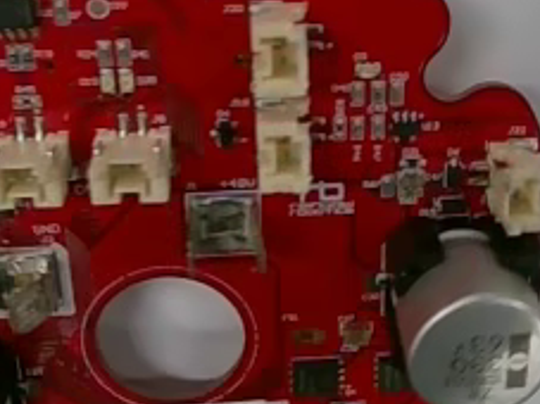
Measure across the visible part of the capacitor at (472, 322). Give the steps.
Actual span ~ 1.4 cm
Endpoints: (402, 346), (536, 301)
Span in pixels = sqrt((536 - 402)**2 + (346 - 301)**2) = 141 px
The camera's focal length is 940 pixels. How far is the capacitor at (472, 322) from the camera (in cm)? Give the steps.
Distance from the camera = focal length * actual span / span in pixels = 940 * 1.4 / 141 = 9.3 cm
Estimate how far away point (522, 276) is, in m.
0.101
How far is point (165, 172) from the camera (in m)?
0.101
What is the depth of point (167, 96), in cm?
10.1
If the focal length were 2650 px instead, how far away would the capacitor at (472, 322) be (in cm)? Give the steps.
Distance from the camera = focal length * actual span / span in pixels = 2650 * 1.4 / 141 = 26.3 cm
